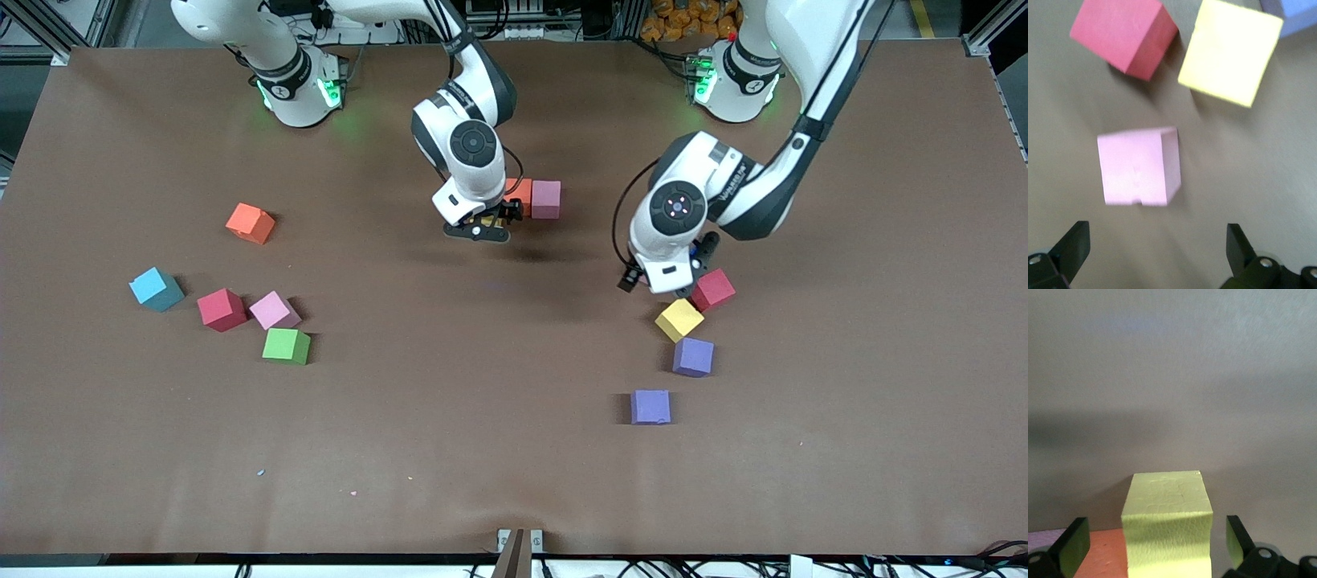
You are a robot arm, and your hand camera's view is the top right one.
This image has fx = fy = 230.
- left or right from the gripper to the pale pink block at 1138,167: left
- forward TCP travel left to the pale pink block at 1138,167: 0.040 m
